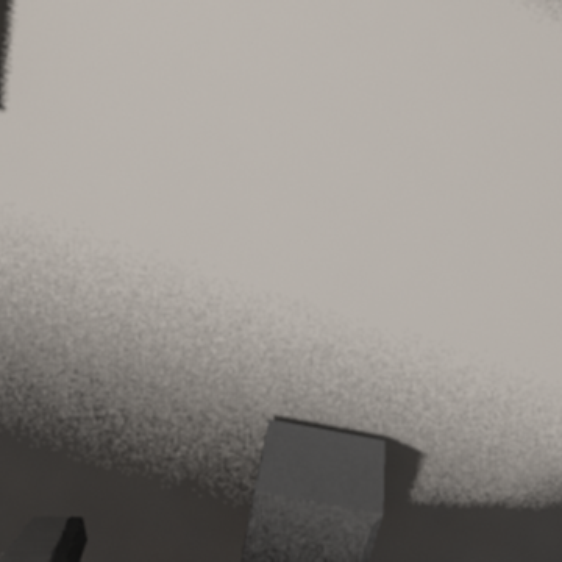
Left or right of the gripper: point x=119, y=417?
A) left
B) right
Answer: A)
need to line the fingers up with point x=0, y=216, which way, left or right?
A) left
B) right
Answer: A)
